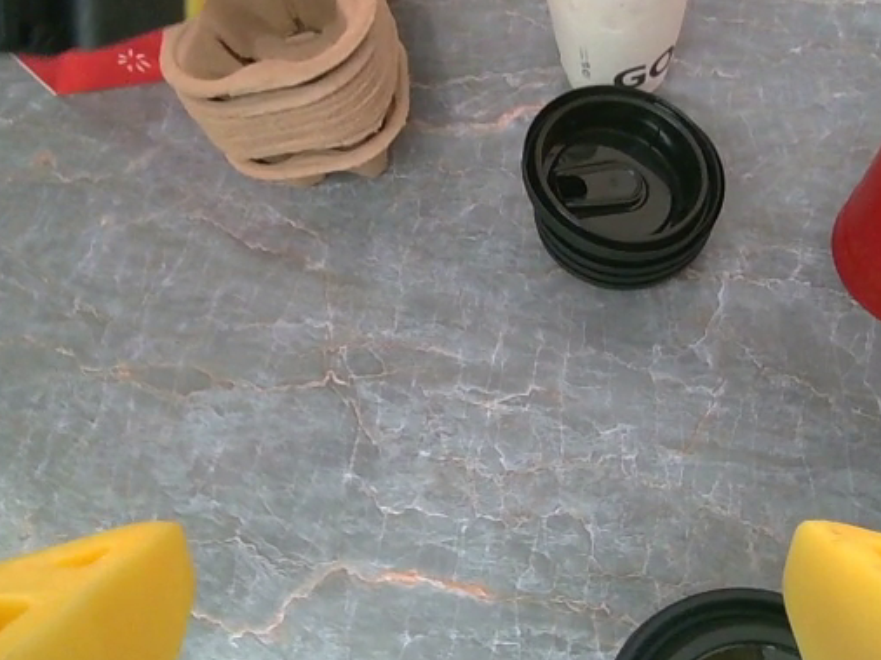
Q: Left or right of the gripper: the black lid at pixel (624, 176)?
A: Looks like right.
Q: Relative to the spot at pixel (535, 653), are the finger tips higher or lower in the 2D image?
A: The finger tips are higher in the 2D image.
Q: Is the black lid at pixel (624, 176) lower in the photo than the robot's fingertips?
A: No.
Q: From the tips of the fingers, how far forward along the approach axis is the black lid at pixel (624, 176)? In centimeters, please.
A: Roughly 24.4cm.
